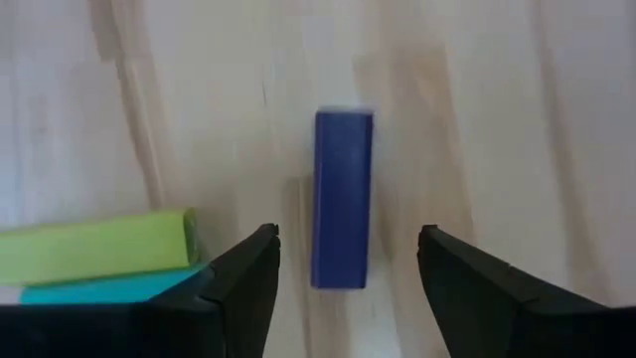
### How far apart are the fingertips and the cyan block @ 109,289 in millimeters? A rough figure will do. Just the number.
103

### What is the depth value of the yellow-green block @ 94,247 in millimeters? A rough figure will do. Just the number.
131

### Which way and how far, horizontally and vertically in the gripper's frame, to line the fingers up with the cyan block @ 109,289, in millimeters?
97 to the left / 31 down

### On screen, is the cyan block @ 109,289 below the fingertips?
yes

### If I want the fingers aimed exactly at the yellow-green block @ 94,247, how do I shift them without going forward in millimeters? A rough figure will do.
103 to the left / 14 down

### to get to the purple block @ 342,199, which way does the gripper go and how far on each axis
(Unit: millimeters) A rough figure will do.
1 to the left / 4 up / 26 forward

